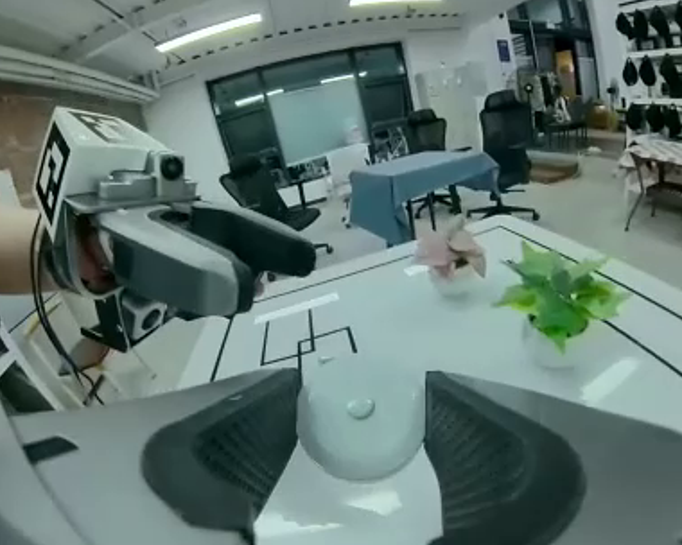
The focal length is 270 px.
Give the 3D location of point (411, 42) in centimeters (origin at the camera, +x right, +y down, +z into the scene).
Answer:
(117.8, -398.6, 361.1)

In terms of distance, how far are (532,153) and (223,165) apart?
5151 millimetres

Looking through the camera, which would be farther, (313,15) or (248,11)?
(313,15)

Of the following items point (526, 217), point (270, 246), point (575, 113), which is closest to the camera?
point (270, 246)

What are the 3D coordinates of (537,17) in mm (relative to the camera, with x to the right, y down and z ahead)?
(3938, -5111, 3211)

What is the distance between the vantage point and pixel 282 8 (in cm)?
254.5

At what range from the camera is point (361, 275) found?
447 mm

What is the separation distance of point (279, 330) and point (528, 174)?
231.6cm

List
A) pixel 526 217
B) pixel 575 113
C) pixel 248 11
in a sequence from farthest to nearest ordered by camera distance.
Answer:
pixel 575 113 → pixel 248 11 → pixel 526 217

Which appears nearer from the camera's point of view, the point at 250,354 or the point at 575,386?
the point at 575,386

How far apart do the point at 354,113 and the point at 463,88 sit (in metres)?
2.032

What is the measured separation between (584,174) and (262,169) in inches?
162.11

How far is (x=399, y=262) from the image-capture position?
0.449 metres

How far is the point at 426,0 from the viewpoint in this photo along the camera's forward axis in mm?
2777

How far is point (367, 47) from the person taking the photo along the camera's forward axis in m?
3.916

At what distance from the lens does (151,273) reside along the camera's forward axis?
0.372 feet

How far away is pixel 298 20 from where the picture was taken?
303.8 cm

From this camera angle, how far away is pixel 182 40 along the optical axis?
211.7 cm

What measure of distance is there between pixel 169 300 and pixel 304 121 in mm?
5076

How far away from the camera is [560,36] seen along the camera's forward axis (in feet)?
11.094

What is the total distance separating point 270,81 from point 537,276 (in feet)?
17.214

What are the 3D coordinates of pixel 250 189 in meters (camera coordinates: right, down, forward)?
(-0.855, -0.762, 2.399)

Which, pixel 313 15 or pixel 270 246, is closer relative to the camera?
pixel 270 246
